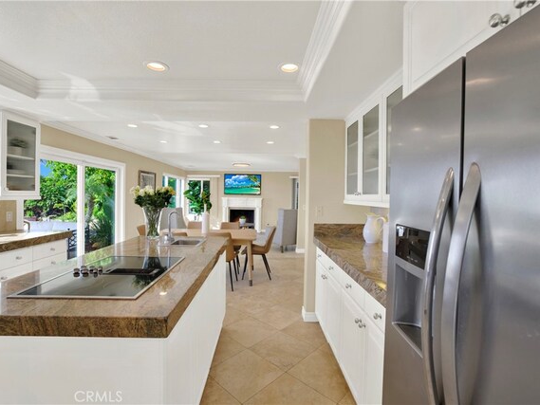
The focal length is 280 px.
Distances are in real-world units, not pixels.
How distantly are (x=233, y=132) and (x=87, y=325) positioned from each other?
3.40 m

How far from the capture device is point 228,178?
998 centimetres

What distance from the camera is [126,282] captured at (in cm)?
135

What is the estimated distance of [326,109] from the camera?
102 inches

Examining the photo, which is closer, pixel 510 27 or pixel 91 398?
pixel 510 27

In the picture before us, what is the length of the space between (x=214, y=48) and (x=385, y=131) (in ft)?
4.40

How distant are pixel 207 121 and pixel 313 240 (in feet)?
5.79

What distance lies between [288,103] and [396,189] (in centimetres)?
167

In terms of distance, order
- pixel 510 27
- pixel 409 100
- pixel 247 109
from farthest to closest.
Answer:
pixel 247 109, pixel 409 100, pixel 510 27

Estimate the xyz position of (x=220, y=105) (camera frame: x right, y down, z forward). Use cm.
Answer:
(-45, -88, 250)

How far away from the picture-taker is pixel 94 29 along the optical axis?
1.64 metres

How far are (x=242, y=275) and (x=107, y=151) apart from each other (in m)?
3.17

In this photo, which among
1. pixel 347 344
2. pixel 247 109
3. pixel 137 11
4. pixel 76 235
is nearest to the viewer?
pixel 137 11

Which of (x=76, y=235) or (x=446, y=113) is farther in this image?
(x=76, y=235)

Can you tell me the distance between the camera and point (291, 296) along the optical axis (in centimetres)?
371

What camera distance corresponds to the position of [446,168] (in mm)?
744

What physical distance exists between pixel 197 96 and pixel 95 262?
154cm

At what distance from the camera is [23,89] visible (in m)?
2.29

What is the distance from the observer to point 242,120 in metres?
3.00

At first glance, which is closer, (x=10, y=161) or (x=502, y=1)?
(x=502, y=1)

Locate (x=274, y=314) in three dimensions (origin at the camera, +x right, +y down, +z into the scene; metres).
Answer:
(0.05, 1.27, 3.14)

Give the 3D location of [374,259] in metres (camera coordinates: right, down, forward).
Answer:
(0.71, 0.38, 1.87)

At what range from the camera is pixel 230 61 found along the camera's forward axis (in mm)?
1984
